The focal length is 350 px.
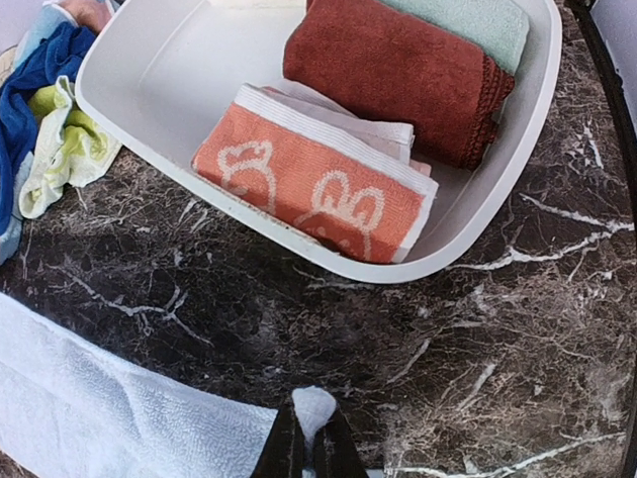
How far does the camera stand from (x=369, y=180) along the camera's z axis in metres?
0.175

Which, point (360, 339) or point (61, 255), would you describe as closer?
point (360, 339)

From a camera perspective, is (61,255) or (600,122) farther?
(61,255)

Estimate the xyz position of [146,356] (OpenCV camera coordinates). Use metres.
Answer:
(-0.148, 0.101, 0.261)

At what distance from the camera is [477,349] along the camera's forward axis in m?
0.220

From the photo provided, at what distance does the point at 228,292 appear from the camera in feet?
0.848

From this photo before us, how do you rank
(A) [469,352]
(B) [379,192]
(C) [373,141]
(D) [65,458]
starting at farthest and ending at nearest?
(D) [65,458], (A) [469,352], (C) [373,141], (B) [379,192]

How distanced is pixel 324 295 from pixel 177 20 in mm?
312

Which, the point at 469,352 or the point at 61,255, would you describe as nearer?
the point at 469,352

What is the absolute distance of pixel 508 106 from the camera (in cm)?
20.3

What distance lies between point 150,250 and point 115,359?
0.345 ft

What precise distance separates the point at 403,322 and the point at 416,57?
0.177 meters

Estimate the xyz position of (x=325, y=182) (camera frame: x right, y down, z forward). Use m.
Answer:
(0.003, -0.029, 0.178)

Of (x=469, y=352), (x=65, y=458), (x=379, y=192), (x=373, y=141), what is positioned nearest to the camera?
(x=379, y=192)

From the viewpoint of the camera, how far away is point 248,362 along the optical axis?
0.247 meters

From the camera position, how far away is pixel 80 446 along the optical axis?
245 mm

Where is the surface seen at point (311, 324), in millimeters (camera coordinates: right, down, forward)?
(-5, 62, 244)

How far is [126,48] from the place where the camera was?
261 mm

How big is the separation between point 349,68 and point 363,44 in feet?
0.060

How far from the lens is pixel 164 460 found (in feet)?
0.717

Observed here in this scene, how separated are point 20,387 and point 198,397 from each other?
0.875 ft

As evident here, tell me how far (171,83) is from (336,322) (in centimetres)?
26.8

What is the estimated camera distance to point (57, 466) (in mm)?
254
